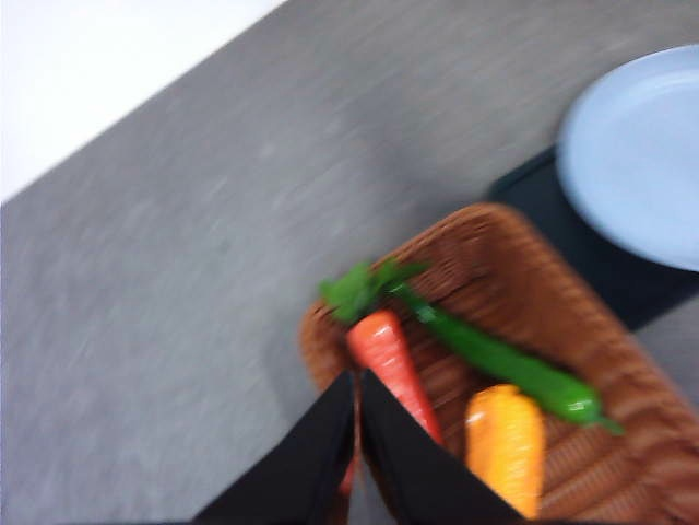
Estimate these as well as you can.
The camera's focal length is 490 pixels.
So how far away from us is the spot at pixel (26,403) in this picture? It's 544 mm away.
distance camera the spot at pixel (48,45) 564 mm.
Between the spot at pixel (419,290) and the spot at pixel (451,349), how far is it? That's roughly 53 mm.
